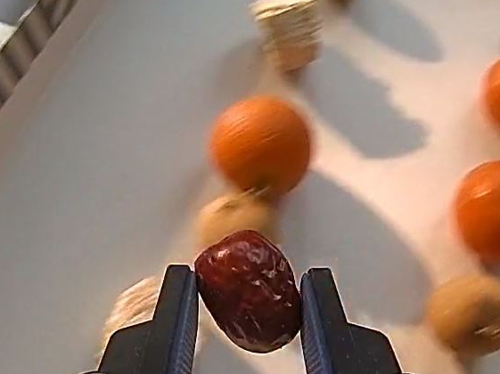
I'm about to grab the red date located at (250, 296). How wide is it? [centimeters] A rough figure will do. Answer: Approximately 2cm.
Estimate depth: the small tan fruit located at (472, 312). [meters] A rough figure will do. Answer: Around 0.14m.
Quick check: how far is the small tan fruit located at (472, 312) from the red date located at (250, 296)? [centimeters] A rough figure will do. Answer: They're about 7cm apart.
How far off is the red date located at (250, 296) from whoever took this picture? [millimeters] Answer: 114mm.
